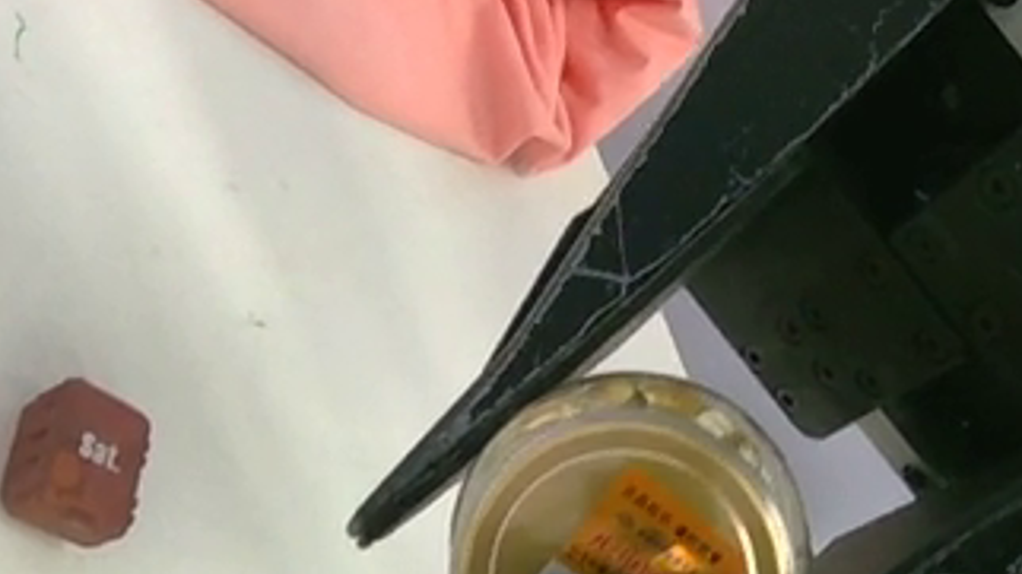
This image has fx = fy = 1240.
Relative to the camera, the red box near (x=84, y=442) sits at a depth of 13 inches.
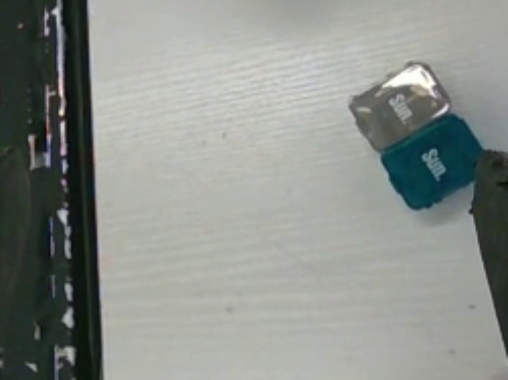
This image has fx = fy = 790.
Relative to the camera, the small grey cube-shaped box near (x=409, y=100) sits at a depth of 14 inches.
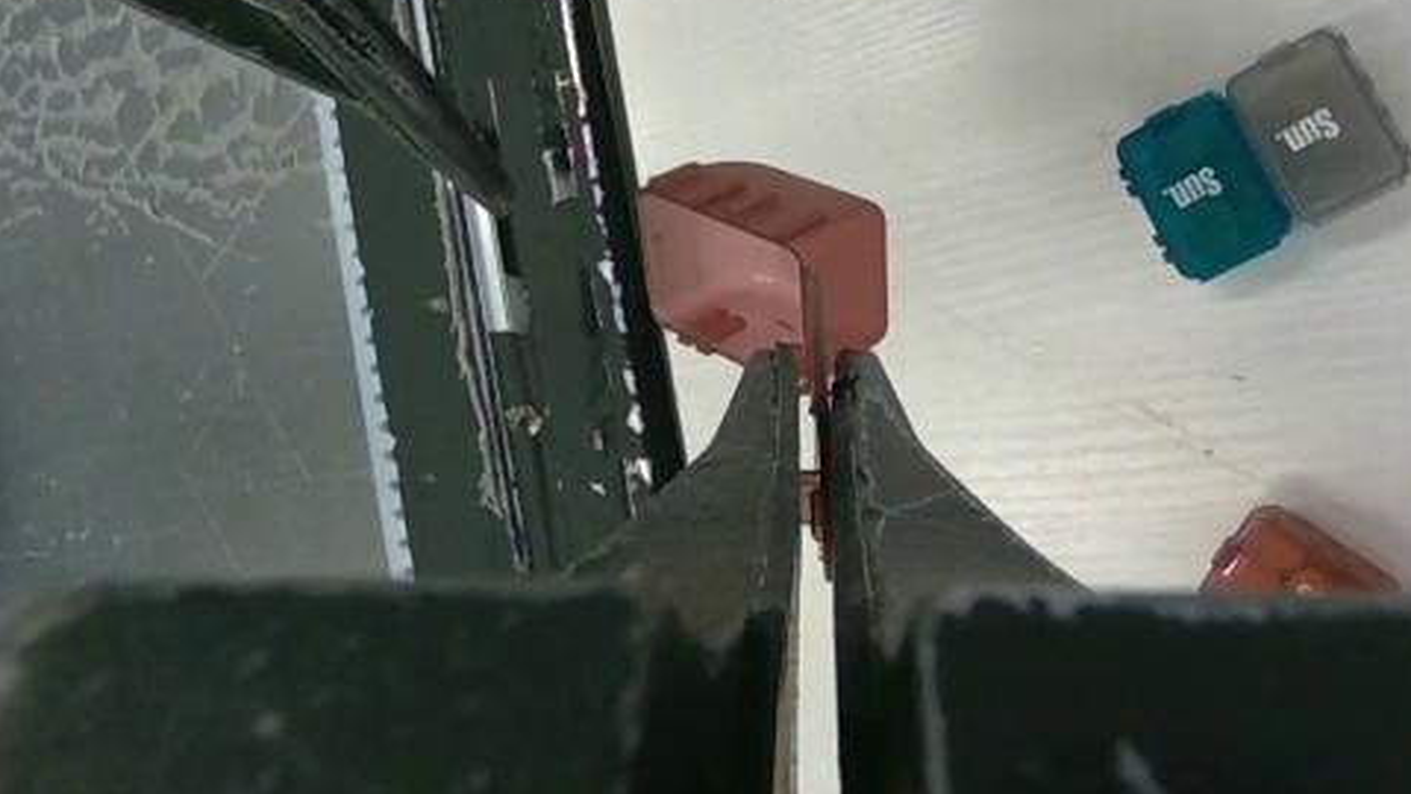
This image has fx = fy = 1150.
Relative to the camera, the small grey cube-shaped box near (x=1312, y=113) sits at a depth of 10 inches.
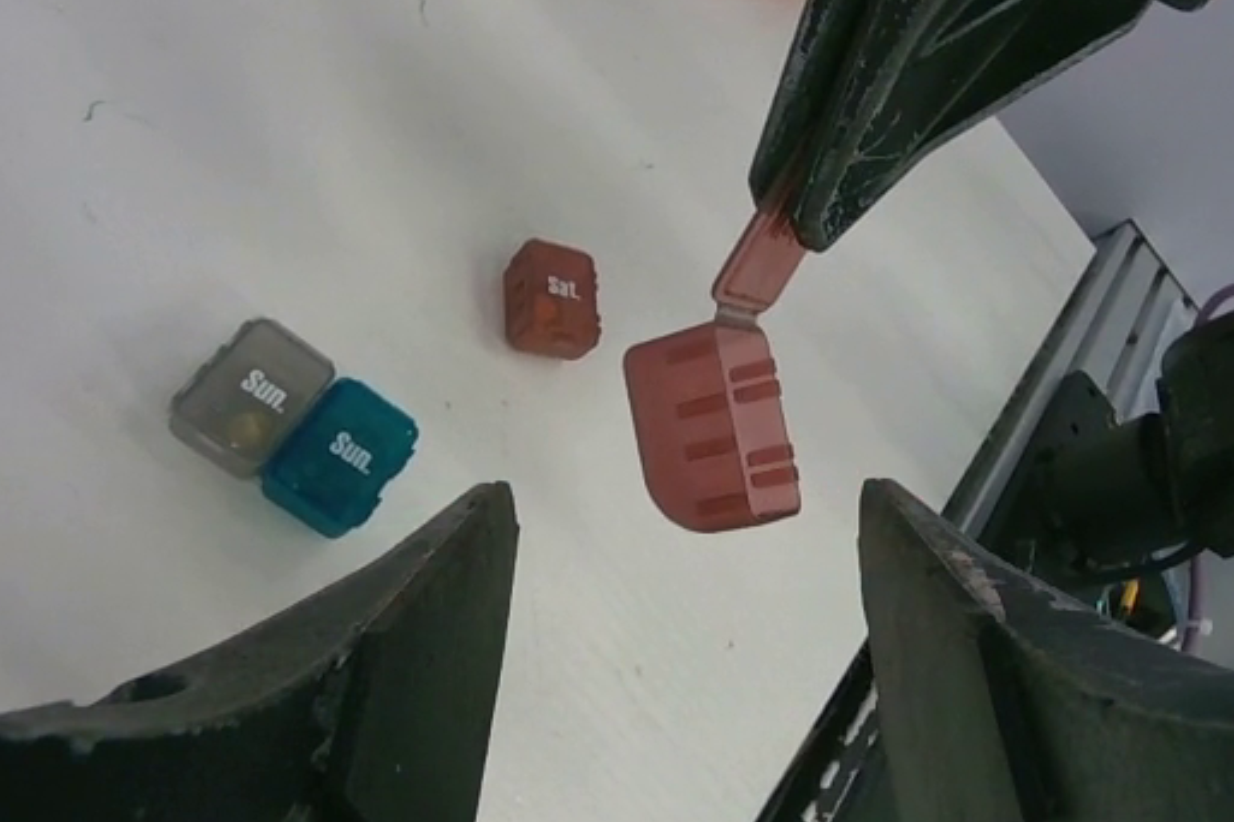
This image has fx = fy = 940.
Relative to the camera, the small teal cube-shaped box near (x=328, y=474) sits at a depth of 10 inches.
